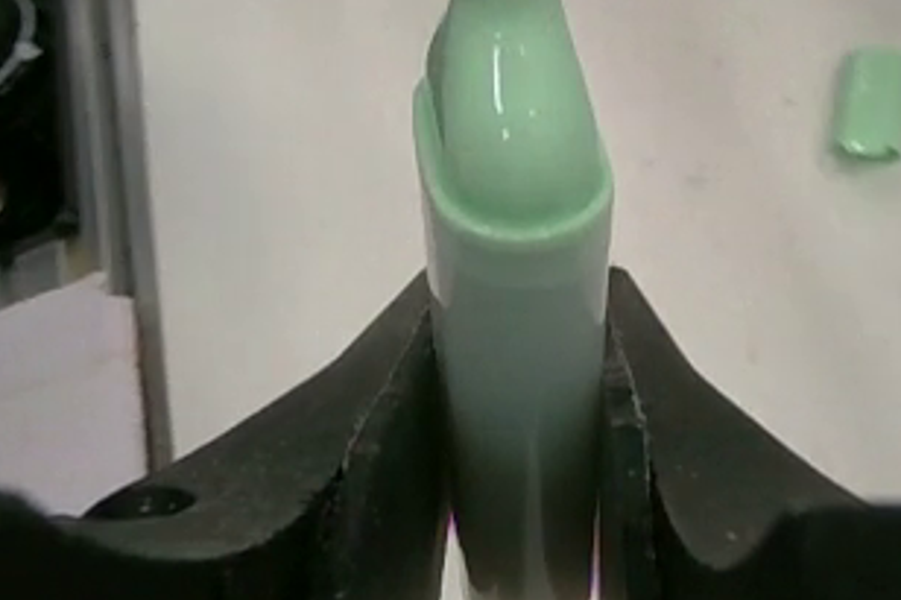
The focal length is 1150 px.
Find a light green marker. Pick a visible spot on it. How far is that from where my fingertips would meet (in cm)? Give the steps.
Where the fingertips would meet: pixel (528, 294), depth ≈ 14.9 cm
Light green marker: pixel (507, 147), depth ≈ 8.2 cm
Forward = object depth - fingertip depth = 8.2 - 14.9 = -6.7 cm
Right of the fingertips ≈ 0.1 cm
Down from the fingertips ≈ -1.8 cm
Total distance = sqrt(forward^2 + right^2 + down^2) = sqrt((-6.7)^2 + 0.1^2 + (-1.8)^2) = 6.9 cm
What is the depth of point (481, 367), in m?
0.10
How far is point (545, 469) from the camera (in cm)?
10.9
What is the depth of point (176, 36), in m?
0.49
